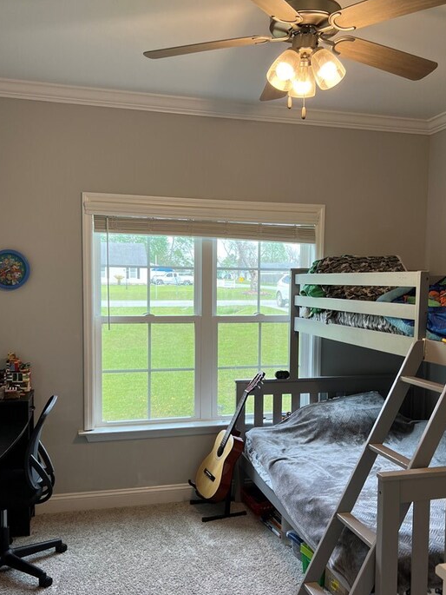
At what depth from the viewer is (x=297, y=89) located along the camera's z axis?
1918 mm

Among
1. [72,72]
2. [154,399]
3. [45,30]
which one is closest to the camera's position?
[45,30]

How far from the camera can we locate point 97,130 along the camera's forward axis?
10.7 ft

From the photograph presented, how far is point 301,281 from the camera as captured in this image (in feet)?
11.3

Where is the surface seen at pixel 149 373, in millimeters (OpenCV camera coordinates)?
(-490, 513, 3459)

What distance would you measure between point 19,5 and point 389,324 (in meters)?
2.09

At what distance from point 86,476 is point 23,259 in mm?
1412

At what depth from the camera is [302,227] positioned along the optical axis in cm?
360

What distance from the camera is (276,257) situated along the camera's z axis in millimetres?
3659

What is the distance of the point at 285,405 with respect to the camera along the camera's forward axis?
3.75 metres

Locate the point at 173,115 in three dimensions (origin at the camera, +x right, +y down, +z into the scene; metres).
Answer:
(-0.31, -1.16, 3.37)

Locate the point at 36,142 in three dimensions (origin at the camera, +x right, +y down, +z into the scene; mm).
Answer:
(-1114, -922, 3172)

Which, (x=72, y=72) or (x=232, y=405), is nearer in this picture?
(x=72, y=72)

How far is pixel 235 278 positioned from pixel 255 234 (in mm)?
334

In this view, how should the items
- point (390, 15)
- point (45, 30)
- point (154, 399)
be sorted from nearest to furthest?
point (390, 15)
point (45, 30)
point (154, 399)

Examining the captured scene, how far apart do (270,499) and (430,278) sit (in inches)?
73.7

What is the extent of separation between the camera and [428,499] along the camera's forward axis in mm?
1719

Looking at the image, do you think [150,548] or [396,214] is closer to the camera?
[150,548]

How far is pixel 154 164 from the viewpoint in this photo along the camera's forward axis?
3354mm

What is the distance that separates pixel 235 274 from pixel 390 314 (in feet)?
4.95

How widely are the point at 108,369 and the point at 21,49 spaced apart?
1873 millimetres

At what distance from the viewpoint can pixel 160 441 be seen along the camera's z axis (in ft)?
11.1

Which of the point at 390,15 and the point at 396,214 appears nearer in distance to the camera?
the point at 390,15
